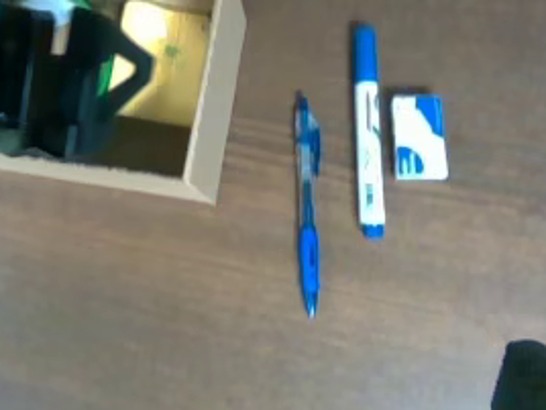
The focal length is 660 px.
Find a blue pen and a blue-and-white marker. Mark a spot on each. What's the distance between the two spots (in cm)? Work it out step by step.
Blue pen: at (304, 123), depth ≈ 44.9 cm
Blue-and-white marker: at (363, 35), depth ≈ 44.7 cm
Offset across the image ≈ 7.1 cm
Depth offset = 44.9 - 44.7 = 0.2 cm
Total distance = √(offset across the image² + depth offset²) = √(7.1² + 0.2²) = 7.1 cm
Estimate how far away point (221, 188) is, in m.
0.46
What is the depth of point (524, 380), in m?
0.09
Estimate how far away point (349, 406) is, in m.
0.41
